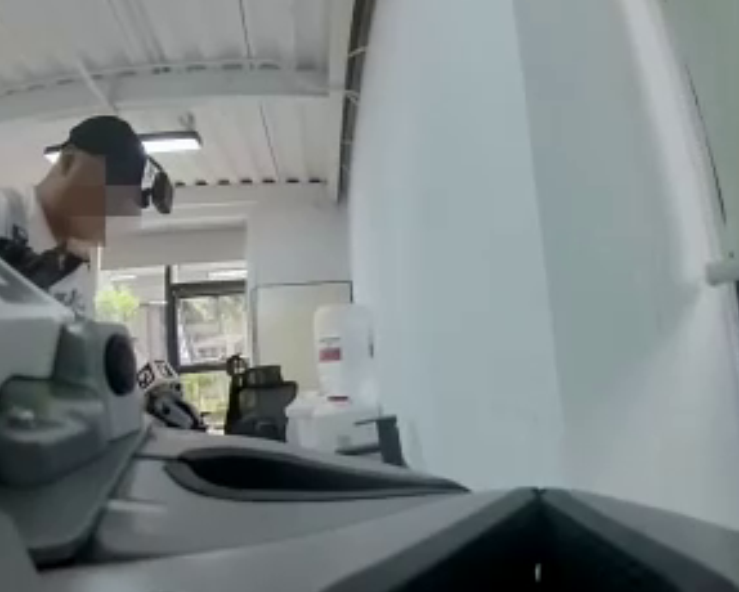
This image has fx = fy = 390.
Q1. Is the surface at 225,153 set back farther from the camera than the surface at 560,472? Yes or no?
A1. yes

Q2. From this vantage point, how far off is the surface at 732,222? No need to be exact. Write numbers in words.
A2. two hundred twenty-five millimetres

Q3. Give me the range from the camera to the surface at 701,181. No need to be exact. Write numbers in words.
A3. two hundred seventy-one millimetres

Q4. does the surface at 464,220 sit further than 700 millimetres away from the lens
Yes or no?
A4. no

Q5. Checking: how far is the surface at 390,487 from my camera right now? No need to be exact. Write numbers in words.
A5. one hundred twenty-two millimetres

Q6. Depth of the surface at 276,207 from the viewer? No need to be exact. Write numbers in words.
A6. four thousand one hundred ninety millimetres

Q7. Using depth, how far is the surface at 276,207 from the surface at 225,153? No need to be exact. Write numbers in words.
A7. seven hundred fifty-two millimetres

